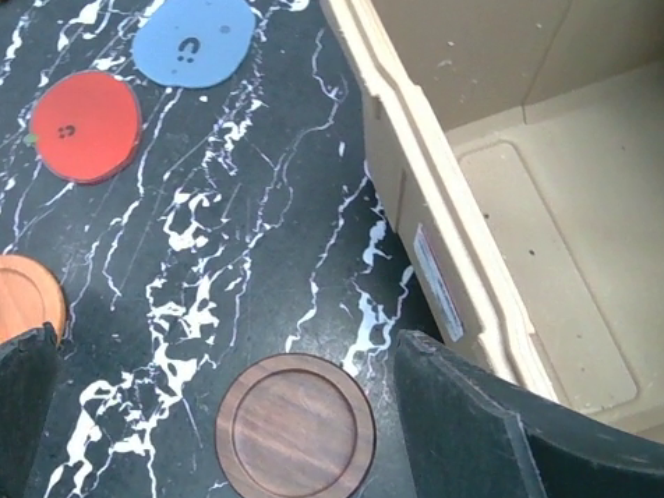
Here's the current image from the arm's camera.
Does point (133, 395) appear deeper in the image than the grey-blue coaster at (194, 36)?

No.

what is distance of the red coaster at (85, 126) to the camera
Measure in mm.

406 mm.

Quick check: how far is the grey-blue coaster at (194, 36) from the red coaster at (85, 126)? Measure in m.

0.100 m.

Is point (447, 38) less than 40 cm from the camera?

Yes.

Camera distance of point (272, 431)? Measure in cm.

33.4 cm.

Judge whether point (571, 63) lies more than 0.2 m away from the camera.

Yes.

